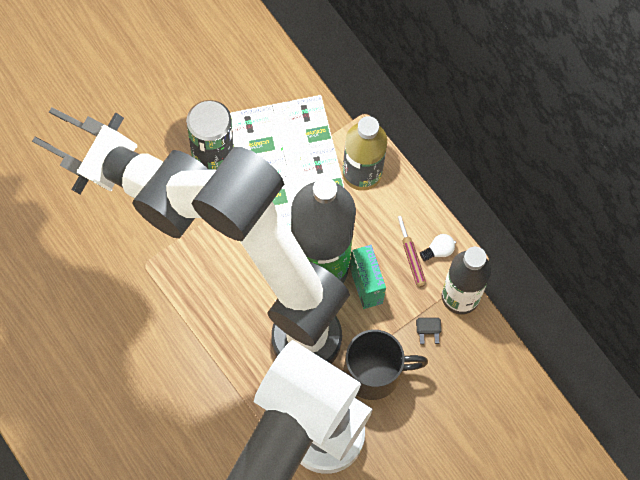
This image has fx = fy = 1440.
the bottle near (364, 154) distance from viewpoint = 209 centimetres
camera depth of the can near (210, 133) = 210 centimetres
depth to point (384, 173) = 222 centimetres
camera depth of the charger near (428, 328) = 212 centimetres
